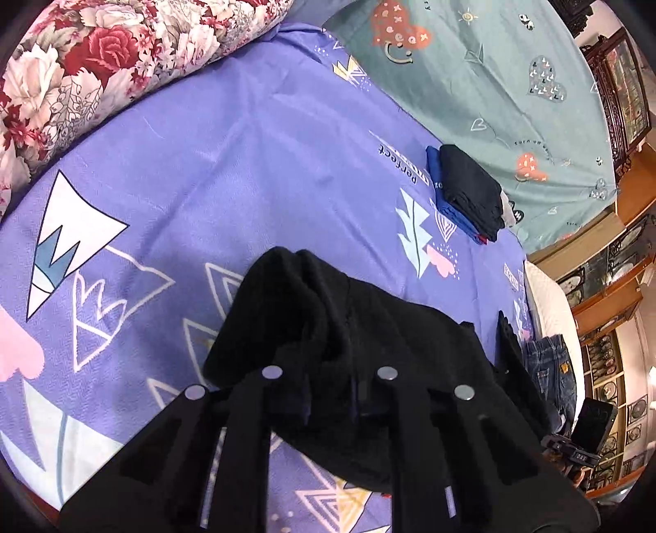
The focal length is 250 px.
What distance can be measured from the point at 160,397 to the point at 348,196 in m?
0.303

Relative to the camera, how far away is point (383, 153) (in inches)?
16.02

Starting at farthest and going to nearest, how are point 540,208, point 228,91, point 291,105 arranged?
point 540,208 → point 291,105 → point 228,91

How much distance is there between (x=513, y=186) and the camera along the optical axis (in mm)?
667

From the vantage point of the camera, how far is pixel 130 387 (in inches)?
4.05

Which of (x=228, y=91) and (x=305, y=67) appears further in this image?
(x=305, y=67)

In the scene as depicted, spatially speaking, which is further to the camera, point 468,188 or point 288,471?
point 468,188

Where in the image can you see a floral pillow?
(103, 62)

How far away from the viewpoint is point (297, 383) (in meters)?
0.075

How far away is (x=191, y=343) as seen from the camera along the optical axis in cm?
14.5

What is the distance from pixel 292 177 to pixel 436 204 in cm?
34.0

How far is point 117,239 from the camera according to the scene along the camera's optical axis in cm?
13.8

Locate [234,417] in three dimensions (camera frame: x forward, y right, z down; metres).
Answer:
(0.057, -0.026, 0.044)

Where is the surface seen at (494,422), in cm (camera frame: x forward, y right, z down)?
(5.0, 4.8, 4.7)

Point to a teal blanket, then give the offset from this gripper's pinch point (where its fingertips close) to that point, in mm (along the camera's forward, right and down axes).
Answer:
(492,74), offset (281, 426, -518)

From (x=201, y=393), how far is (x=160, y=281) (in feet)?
0.388

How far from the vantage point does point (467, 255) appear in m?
0.502

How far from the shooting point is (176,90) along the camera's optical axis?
8.60 inches

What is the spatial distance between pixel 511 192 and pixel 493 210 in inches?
13.55

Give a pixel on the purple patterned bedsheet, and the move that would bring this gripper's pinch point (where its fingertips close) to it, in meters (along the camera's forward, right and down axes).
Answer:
(205, 185), offset (0.078, -0.114, -0.105)
